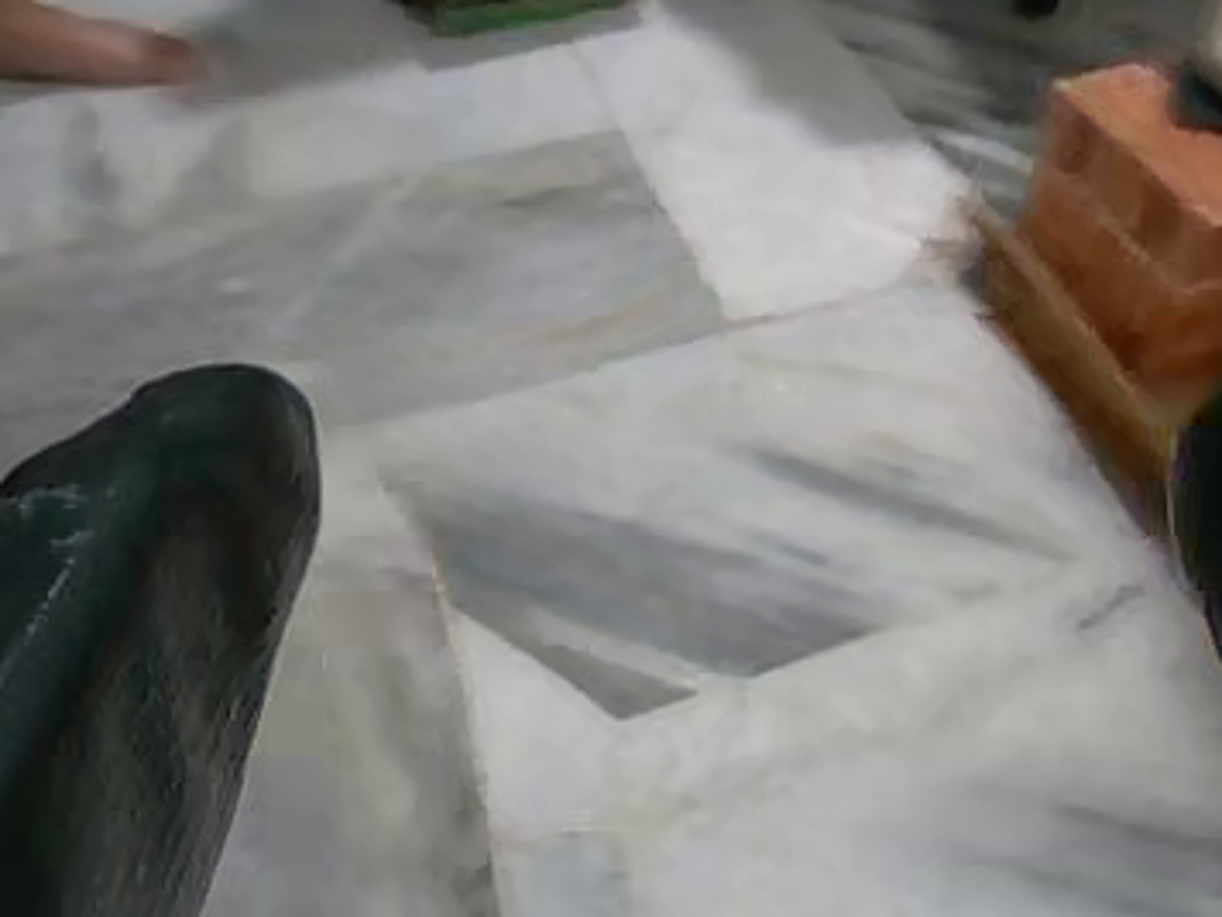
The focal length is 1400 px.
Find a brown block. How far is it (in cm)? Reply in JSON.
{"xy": [1213, 214], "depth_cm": 96.4}
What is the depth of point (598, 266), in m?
1.175
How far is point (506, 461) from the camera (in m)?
1.022
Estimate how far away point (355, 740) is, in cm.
86.9
